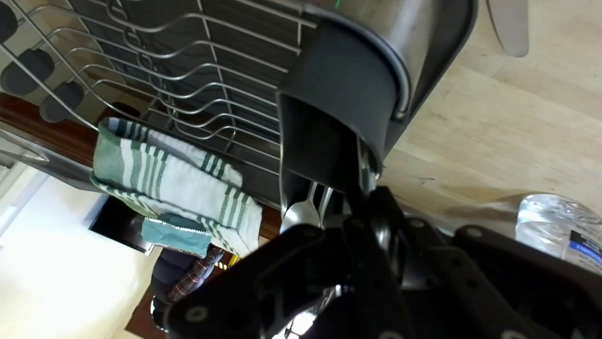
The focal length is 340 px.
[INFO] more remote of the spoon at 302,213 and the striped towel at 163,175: the striped towel
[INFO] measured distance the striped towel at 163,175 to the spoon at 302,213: 218 mm
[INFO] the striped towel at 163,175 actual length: 229 mm
